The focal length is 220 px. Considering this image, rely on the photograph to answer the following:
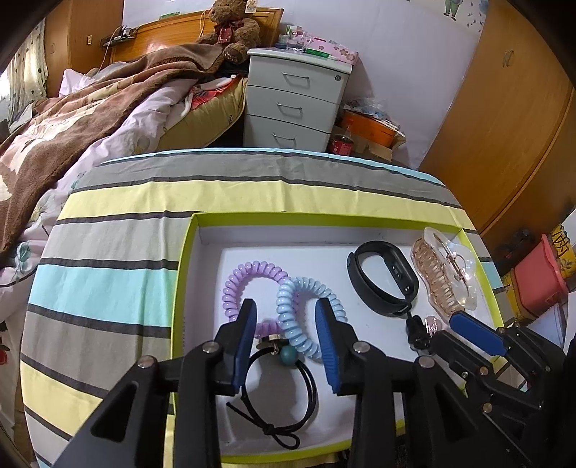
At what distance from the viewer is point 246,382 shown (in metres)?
0.115

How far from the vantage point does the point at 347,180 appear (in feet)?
0.827

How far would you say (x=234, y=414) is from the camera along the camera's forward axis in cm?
10.2

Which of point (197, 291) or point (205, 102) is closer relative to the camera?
point (197, 291)

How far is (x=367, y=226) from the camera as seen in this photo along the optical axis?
6.99 inches

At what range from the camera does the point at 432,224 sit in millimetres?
188

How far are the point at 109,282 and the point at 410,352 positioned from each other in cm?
24.5

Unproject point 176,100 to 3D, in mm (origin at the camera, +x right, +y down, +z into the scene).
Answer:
(-343, -466, 525)

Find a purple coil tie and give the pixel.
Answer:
(241, 275)

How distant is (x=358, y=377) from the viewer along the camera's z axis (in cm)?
6.6

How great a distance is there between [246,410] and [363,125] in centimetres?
118.1

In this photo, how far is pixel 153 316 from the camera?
128 millimetres

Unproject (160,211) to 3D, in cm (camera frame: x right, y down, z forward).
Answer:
(-11.5, -3.4, 18.0)

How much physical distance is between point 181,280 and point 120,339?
0.070 metres

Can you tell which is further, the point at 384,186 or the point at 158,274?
the point at 384,186

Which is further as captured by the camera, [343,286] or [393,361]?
[343,286]

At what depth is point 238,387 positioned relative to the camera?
0.213 feet

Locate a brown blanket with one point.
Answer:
(90, 108)

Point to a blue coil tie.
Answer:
(295, 324)

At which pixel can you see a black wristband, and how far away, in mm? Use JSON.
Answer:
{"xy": [382, 277], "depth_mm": 176}

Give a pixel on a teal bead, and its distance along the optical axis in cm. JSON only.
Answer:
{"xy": [290, 355], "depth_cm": 11.9}

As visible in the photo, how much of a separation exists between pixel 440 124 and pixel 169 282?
1517 mm
